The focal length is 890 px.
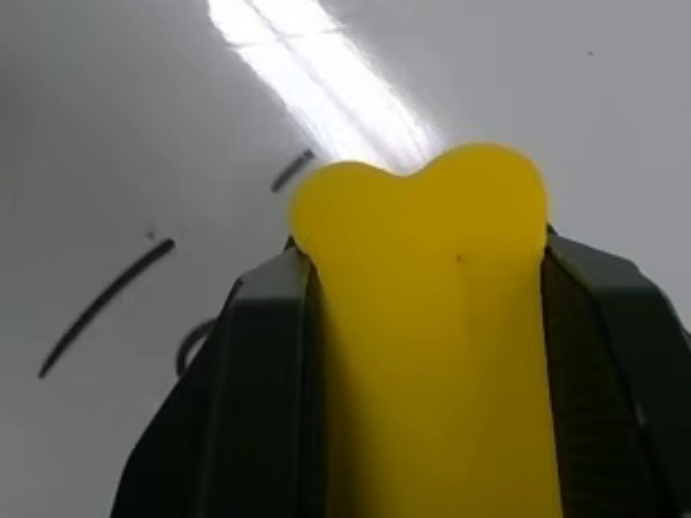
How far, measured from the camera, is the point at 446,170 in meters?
0.099

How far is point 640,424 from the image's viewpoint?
2.68 inches

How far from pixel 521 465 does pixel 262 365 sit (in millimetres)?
30

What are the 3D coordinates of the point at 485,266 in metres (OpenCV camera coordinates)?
(0.015, 0.001, 0.095)

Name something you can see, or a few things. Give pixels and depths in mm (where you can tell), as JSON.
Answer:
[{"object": "eraser", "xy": [442, 424], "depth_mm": 90}, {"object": "drawings", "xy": [102, 300]}]

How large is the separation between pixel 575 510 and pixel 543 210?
0.032 metres

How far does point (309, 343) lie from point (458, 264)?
0.067 feet

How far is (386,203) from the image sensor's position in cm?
9.7

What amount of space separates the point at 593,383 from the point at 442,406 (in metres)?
0.018

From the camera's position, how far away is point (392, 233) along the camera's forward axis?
0.315 feet

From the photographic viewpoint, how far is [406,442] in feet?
0.295

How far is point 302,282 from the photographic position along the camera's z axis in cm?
8.9

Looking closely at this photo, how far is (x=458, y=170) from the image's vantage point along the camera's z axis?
99mm

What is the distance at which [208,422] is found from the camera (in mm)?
70

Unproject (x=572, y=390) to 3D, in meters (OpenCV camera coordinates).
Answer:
(0.021, 0.012, 0.083)
